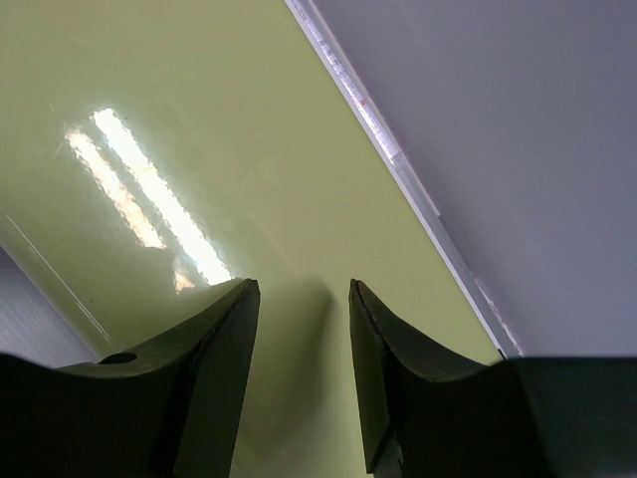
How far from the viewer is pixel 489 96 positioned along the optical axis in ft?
1.125

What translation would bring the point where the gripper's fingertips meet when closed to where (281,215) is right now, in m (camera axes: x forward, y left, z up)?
(0.010, 0.009, 0.028)

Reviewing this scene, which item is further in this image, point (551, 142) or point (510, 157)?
point (510, 157)

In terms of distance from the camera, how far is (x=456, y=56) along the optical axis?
342 mm

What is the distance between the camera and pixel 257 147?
0.515 feet

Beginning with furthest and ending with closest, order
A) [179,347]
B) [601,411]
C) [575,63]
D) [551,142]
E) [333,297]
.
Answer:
[551,142] > [575,63] > [333,297] > [179,347] > [601,411]

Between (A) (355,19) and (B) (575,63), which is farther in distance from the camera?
(A) (355,19)

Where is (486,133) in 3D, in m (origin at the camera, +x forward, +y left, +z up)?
(0.369, -0.159, 0.105)

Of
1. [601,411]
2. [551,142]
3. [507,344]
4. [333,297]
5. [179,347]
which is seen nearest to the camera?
[601,411]

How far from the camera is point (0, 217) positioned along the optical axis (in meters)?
0.121

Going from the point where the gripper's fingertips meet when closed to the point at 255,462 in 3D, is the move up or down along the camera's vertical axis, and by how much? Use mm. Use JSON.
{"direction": "down", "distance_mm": 67}

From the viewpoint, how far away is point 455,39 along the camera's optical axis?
333 millimetres

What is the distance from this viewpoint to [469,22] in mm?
316

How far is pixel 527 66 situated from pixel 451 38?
0.228 feet

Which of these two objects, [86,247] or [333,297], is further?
[333,297]

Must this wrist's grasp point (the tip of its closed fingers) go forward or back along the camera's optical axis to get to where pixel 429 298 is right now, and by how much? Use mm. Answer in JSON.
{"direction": "forward", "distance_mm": 38}

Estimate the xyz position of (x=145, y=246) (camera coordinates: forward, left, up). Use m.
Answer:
(0.137, 0.061, -0.001)

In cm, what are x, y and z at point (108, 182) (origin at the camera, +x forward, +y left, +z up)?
(13.3, 7.2, 2.1)

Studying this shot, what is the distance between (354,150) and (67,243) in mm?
118

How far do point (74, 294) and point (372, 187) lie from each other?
0.409ft

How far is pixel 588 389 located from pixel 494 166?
39.4 cm

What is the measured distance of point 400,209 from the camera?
185 mm

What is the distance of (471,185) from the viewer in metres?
0.422

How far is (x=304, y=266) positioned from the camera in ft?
0.530

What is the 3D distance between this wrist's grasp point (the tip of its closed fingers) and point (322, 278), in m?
0.018

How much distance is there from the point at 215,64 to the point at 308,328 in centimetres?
11.1

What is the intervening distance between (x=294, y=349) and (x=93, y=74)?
0.407 ft
